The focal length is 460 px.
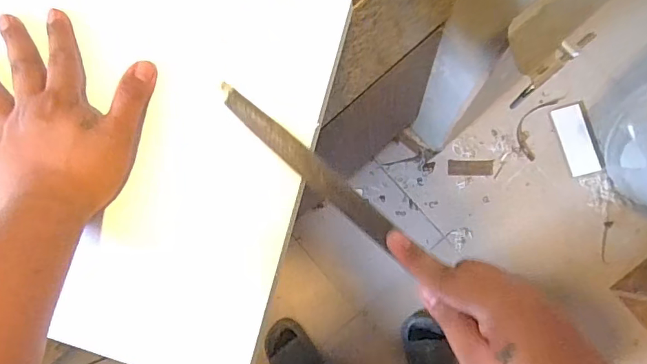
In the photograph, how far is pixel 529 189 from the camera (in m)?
1.231

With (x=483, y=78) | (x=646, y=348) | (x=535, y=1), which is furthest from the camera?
(x=646, y=348)

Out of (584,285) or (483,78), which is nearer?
(483,78)

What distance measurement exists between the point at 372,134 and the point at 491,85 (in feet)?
1.079

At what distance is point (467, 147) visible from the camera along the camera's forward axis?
122.8 cm

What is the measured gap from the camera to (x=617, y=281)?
1.159m

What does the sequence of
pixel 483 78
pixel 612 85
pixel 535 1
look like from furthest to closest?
pixel 612 85
pixel 483 78
pixel 535 1

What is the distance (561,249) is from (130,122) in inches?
46.05

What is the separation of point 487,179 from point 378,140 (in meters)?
0.303

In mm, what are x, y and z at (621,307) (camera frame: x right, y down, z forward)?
(736, 308, 1144)

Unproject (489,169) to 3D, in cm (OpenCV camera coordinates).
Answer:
(43.8, -3.4, 122.2)

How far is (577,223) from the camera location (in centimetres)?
120.1

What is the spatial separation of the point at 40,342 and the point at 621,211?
4.219ft

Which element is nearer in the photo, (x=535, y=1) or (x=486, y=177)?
(x=535, y=1)

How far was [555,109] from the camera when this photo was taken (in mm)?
1222

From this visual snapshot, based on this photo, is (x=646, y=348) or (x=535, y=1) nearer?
(x=535, y=1)

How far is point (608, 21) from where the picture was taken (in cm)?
133.7

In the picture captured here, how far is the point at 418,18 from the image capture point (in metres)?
0.568

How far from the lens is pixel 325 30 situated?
0.359 metres

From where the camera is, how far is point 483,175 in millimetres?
1222

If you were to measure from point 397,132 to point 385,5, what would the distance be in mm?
784

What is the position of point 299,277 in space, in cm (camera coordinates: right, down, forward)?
(-6.5, 25.9, 126.3)

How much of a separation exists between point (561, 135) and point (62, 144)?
47.52 inches
